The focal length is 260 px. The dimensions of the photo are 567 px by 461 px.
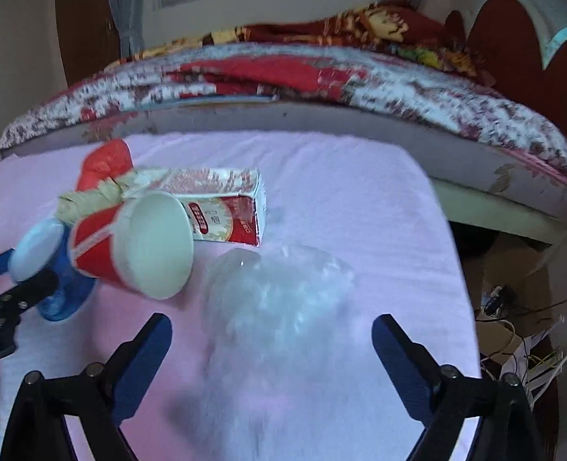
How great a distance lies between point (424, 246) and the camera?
0.198 meters

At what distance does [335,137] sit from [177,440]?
36.6 cm

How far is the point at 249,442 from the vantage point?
0.100m

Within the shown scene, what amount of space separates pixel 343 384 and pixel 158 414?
4.32 inches

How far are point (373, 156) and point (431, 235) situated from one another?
0.135m

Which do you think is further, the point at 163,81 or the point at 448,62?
the point at 448,62

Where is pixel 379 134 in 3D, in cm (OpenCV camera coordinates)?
(15.5, -15.6, 37.0)

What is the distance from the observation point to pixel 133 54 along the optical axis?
1.329 m

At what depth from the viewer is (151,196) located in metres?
0.138

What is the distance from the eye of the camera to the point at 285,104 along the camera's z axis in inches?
14.35

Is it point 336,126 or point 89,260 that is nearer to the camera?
point 89,260

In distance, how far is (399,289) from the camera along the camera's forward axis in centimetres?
16.9

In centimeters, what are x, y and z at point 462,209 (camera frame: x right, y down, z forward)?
(39.5, -5.1, 46.0)

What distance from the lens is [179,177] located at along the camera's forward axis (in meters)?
0.182

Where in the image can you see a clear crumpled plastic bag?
[281, 290]

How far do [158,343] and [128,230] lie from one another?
6.5 centimetres

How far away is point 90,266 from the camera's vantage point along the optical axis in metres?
0.137

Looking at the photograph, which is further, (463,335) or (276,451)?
(463,335)

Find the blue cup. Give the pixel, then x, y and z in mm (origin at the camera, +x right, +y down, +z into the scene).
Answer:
(72, 291), at (-162, 45, 143)
